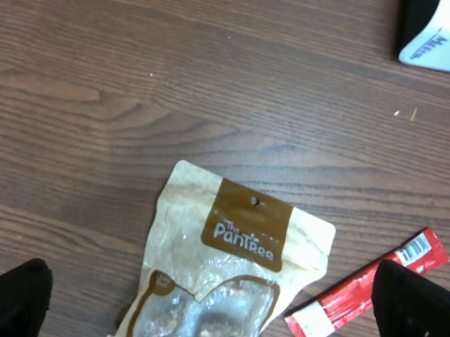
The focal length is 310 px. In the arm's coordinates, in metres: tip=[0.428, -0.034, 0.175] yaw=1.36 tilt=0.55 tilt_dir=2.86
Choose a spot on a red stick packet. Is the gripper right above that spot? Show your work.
Red stick packet: at (343, 302)
Where the gripper would land: (198, 227)
Offset right in the picture ≈ 0.129 m
Offset up in the picture ≈ -0.068 m
Picture right, in the arm's axes = (cos(yaw), sin(yaw)) = (cos(1.36), sin(1.36)) = (0.209, 0.978)
Picture up, in the arm's axes = (-sin(yaw), cos(yaw)) = (-0.978, 0.209)
Move = offset right × picture right + offset up × picture up = 0.129 × (0.209, 0.978) + (-0.068) × (-0.978, 0.209) = (0.093, 0.112) m
New position = tip + move = (0.428, -0.034) + (0.093, 0.112) = (0.521, 0.078) m
Distance to move = √(0.093² + 0.112²) = 0.146 m
Lined up (within 0.02 m)? 0.146 ≥ 0.02, so no
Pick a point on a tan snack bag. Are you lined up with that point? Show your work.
Tan snack bag: at (237, 249)
Where the gripper would land: (198, 227)
Offset right in the picture ≈ 0.032 m
Offset up in the picture ≈ -0.018 m
Picture right, in the arm's axes = (cos(yaw), sin(yaw)) = (cos(1.36), sin(1.36)) = (0.209, 0.978)
Picture up, in the arm's axes = (-sin(yaw), cos(yaw)) = (-0.978, 0.209)
Move = offset right × picture right + offset up × picture up = 0.032 × (0.209, 0.978) + (-0.018) × (-0.978, 0.209) = (0.024, 0.028) m
New position = tip + move = (0.428, -0.034) + (0.024, 0.028) = (0.452, -0.006) m
Distance to move = √(0.024² + 0.028²) = 0.037 m
Lined up (within 0.02 m)? 0.037 ≥ 0.02, so no
